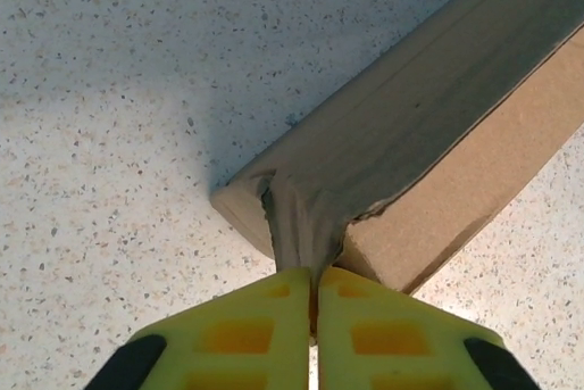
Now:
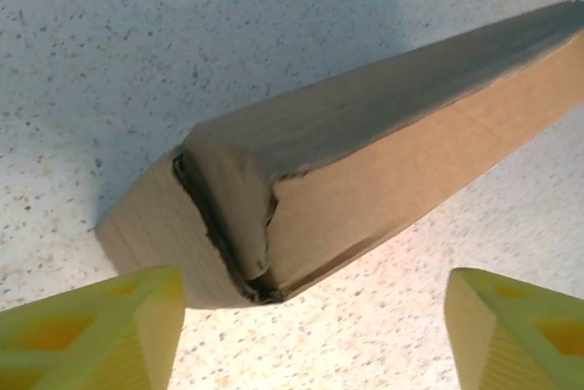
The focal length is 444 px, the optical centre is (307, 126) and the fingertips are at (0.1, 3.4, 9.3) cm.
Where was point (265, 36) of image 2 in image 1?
out of view
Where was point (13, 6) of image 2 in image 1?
out of view
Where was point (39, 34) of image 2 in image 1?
[112, 10]
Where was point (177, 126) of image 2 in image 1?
[256, 73]
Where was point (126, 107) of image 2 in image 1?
[205, 64]
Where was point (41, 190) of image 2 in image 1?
[147, 155]
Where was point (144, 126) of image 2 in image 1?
[225, 79]
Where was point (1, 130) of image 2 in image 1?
[103, 106]
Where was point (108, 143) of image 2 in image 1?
[195, 102]
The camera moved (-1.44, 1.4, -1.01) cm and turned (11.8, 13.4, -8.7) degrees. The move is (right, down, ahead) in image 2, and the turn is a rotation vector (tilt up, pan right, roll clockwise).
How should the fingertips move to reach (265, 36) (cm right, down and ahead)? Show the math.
Match in image 1: out of view, so can't triangulate
Estimated depth ≈ 33.9 cm
Right of the camera = (x − centre x) × depth / focal length = (265 − 307) × 33.9 / 444 = -3.2 cm
Down from the camera = (y − centre y) × depth / focal length = (36 − 126) × 33.9 / 444 = -6.9 cm
From the fingertips = (right, down, depth) − fingertips = (-3.2, -6.9, 33.9) − (0.1, 3.4, 9.3) = (-3.3, -10.3, 24.6) cm
Between the fingers? no
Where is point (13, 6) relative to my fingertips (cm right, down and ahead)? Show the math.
Match in image 1: out of view, so can't triangulate
Estimated depth ≈ 25.1 cm
Right of the camera ≈ -16.9 cm
Down from the camera ≈ -6.9 cm
From the fingertips = (right, down, depth) − fingertips = (-16.9, -6.9, 25.1) − (0.1, 3.4, 9.3) = (-17.0, -10.3, 15.8) cm
Between the fingers? no
